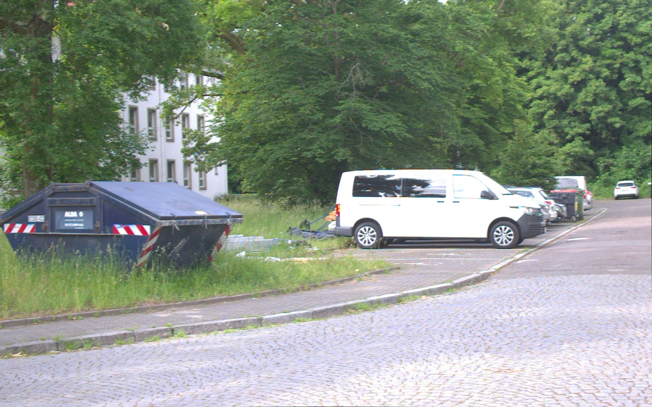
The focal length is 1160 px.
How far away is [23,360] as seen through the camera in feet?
39.4

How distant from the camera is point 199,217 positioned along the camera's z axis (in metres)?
16.2

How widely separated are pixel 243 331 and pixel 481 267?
29.8ft

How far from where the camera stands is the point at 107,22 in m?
31.7

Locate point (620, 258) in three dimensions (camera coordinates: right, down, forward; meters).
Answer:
(5.83, 1.17, 22.84)

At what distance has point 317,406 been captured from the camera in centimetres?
805

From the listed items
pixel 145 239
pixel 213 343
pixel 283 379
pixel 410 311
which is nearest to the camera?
pixel 283 379

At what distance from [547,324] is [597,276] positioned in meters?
6.61

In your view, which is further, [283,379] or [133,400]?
[283,379]

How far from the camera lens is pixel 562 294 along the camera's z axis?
15871mm

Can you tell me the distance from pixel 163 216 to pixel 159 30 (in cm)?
1720

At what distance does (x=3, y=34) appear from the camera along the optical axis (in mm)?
32073

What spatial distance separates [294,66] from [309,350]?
1472 inches

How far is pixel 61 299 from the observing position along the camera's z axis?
14.8 metres

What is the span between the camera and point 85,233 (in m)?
16.8

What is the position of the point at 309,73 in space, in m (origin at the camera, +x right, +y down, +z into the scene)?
(-0.58, -4.95, 46.10)

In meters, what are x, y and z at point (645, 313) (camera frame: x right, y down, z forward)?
(3.67, 1.29, 13.27)

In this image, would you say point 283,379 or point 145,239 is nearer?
point 283,379

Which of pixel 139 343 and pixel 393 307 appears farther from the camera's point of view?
pixel 393 307

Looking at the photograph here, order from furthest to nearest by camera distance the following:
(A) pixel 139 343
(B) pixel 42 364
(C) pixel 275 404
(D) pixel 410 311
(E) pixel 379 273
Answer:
(E) pixel 379 273 → (D) pixel 410 311 → (A) pixel 139 343 → (B) pixel 42 364 → (C) pixel 275 404

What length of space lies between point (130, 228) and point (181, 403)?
8.28m

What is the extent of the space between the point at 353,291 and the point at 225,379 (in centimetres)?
805

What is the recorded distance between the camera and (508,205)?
92.2 ft
